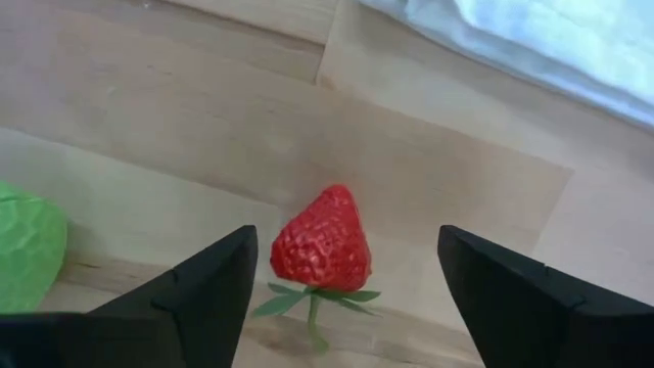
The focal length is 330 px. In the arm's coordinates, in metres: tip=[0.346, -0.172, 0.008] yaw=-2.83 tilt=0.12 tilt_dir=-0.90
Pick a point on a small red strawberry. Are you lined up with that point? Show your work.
Small red strawberry: pixel (321, 240)
Spot straight below the gripper: (357, 240)
Error right in the picture ≈ -0.011 m
Error up in the picture ≈ 0.005 m
Picture right, in the arm's axes = (cos(yaw), sin(yaw)) = (cos(-2.83), sin(-2.83)) = (-0.952, -0.307)
Picture up, in the arm's axes = (-sin(yaw), cos(yaw)) = (0.307, -0.952)
Move = error right × picture right + error up × picture up = -0.011 × (-0.952, -0.307) + 0.005 × (0.307, -0.952) = (0.012, -0.001) m
New position = tip + move = (0.346, -0.172) + (0.012, -0.001) = (0.358, -0.173) m
Length of the move = √(0.012² + (-0.001)²) = 0.012 m
Lined up (within 0.02 m)? 0.012 < 0.02, so yes
